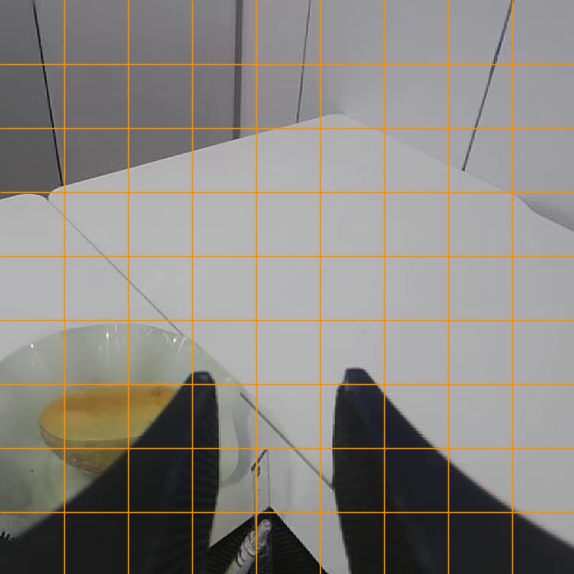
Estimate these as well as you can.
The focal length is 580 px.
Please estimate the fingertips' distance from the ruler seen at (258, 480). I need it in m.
0.399 m.

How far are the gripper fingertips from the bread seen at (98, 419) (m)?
0.364 m.

